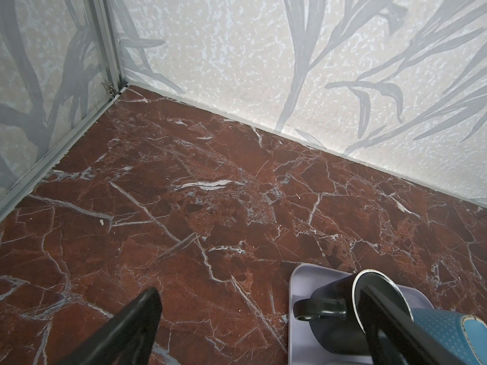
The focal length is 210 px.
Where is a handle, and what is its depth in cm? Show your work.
Position in the image: (312, 308)
Endpoints: (293, 310), (346, 308)
Span in the image = √((346 - 293)² + (310 - 308)²) = 53 px
Actual span ≈ 6.0 cm
Distance from the camera = focal length · actual span / span in the image = 210 · 6.0 / 53 = 23.8 cm
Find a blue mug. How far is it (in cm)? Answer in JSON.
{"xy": [460, 331], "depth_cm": 23.7}
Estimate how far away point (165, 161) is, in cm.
36.3
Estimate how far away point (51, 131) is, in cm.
35.5
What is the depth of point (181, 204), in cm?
32.8
